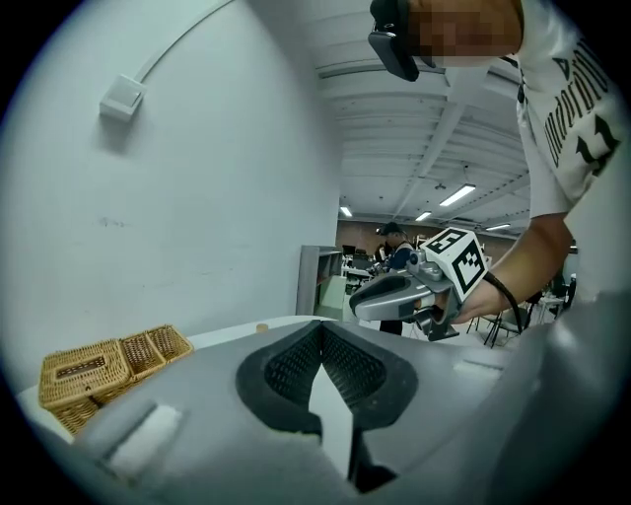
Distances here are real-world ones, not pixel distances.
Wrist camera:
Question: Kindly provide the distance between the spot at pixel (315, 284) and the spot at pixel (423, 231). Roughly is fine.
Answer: About 502 centimetres

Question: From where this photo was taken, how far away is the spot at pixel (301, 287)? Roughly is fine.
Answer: About 103 centimetres

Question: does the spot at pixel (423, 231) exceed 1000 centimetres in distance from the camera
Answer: No

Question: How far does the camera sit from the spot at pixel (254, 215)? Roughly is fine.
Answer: About 61 centimetres

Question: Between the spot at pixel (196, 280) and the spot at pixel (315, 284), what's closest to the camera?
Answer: The spot at pixel (196, 280)

